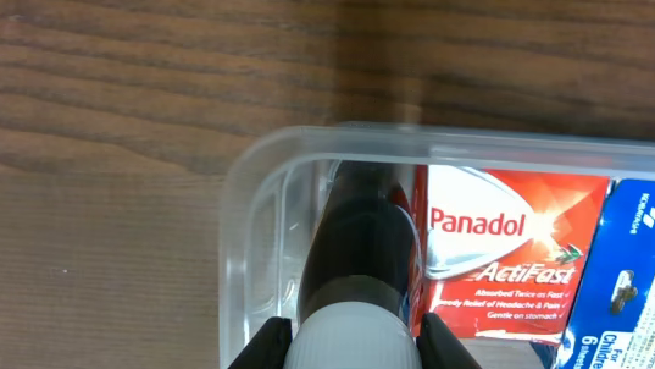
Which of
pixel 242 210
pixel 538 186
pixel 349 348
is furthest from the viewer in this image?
pixel 242 210

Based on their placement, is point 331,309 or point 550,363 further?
point 550,363

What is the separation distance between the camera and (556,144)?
176mm

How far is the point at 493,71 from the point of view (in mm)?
172

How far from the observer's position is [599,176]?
145 mm

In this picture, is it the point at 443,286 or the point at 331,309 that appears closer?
the point at 331,309

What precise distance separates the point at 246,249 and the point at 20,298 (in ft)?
0.44

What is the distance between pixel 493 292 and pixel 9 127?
0.23 m

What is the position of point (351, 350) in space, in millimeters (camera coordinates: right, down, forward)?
(5, 31, 74)

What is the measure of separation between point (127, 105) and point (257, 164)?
0.07 m

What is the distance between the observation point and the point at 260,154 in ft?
0.62

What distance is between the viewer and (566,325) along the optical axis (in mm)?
168

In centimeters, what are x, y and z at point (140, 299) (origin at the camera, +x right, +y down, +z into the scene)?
(-10.2, 6.3, 21.8)

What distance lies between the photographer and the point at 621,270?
0.16m

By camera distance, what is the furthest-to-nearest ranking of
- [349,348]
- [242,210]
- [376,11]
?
1. [242,210]
2. [376,11]
3. [349,348]

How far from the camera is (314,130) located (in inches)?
7.29

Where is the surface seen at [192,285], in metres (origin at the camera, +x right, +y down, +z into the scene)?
(-0.072, 0.054, 0.213)

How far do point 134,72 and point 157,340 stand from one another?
0.475ft

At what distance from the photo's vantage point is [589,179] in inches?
5.68

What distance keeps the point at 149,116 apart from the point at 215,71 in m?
0.04

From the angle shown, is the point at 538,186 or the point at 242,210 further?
the point at 242,210

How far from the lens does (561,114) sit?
0.17 metres

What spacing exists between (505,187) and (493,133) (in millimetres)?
44
